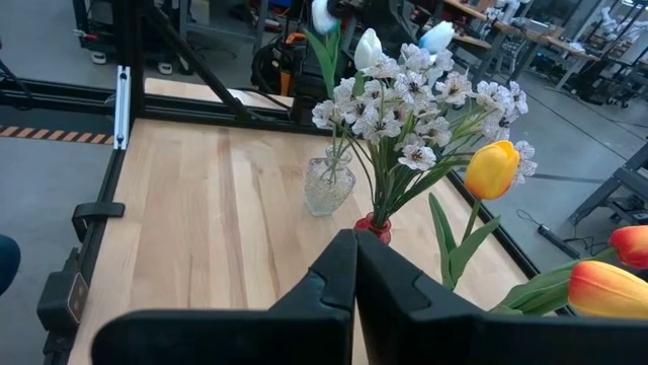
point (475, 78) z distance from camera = 12ft
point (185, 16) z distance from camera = 8ft
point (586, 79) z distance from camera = 17ft
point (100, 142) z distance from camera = 6ft
